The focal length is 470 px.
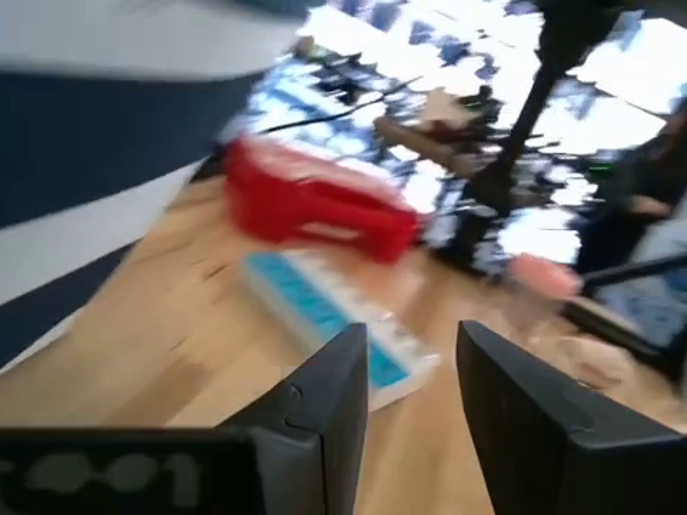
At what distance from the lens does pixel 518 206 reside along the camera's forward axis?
656 millimetres

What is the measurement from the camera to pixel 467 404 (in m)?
0.10

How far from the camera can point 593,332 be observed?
0.71 metres

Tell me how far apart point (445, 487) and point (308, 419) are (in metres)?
0.31

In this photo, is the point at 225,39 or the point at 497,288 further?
the point at 497,288

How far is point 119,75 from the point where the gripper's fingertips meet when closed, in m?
0.11

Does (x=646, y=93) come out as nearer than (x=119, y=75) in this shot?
No

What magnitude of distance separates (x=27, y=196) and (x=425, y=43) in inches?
184.42

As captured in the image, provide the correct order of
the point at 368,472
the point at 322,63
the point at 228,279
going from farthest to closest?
the point at 322,63 > the point at 228,279 > the point at 368,472

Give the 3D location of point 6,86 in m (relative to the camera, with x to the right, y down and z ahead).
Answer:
(-0.076, -0.039, 0.110)

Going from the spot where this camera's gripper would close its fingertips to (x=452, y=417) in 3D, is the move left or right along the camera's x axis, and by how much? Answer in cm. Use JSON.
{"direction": "right", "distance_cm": 7.8}

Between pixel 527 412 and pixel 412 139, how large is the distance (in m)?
2.03

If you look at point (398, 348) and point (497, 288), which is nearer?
point (398, 348)

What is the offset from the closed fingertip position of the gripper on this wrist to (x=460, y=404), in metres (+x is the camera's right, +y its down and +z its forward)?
(0.090, 0.115, 0.310)

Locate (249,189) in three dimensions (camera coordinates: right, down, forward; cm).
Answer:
(-10.5, -7.7, 53.6)

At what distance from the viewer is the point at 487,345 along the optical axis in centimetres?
8.8

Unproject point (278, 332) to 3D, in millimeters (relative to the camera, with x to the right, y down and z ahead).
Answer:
(-56, 65, 408)

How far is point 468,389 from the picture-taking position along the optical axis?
0.308 feet

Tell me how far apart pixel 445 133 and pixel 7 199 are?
2127 millimetres

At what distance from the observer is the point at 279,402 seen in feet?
0.22

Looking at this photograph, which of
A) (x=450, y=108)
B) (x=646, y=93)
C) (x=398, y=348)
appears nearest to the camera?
(x=398, y=348)

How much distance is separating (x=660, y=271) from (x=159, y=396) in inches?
27.15

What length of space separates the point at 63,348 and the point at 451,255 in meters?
0.56

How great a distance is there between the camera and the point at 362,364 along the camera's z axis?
0.09m

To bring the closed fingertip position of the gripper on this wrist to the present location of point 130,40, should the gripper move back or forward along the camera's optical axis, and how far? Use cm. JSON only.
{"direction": "forward", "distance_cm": 2.3}

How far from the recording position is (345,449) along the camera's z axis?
70 mm

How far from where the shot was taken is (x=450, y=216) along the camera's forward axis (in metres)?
0.77
